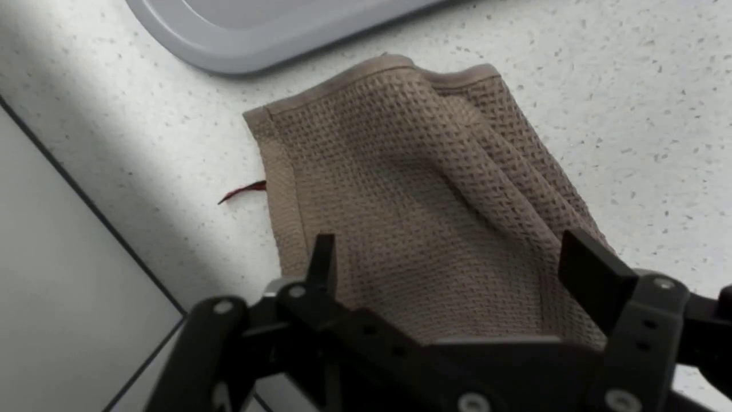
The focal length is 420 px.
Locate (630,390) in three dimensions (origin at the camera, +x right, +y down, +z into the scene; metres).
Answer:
(0.044, 0.032, 0.070)

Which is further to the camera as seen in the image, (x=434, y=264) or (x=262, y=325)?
(x=434, y=264)

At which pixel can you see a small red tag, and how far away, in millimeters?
(252, 187), 268 millimeters

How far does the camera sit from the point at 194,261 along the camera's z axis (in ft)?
1.016

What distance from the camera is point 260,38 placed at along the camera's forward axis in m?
0.214

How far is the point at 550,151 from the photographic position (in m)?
0.220

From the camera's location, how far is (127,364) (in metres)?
0.284

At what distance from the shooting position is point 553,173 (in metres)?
0.207

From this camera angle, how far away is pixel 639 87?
0.651ft

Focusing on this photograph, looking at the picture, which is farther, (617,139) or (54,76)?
(54,76)

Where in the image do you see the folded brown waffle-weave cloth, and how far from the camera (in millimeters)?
(400,171), 216 millimeters

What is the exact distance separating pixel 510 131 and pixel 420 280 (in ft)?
0.306

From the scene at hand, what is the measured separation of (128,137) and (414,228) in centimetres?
19.5

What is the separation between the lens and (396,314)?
0.247m

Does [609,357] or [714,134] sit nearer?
[609,357]

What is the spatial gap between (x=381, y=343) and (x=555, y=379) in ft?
0.114

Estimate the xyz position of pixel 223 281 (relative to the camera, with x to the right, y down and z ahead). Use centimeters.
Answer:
(-11.0, 6.1, 31.4)

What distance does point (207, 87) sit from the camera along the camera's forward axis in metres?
0.244

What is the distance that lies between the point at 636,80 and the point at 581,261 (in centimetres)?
11.0
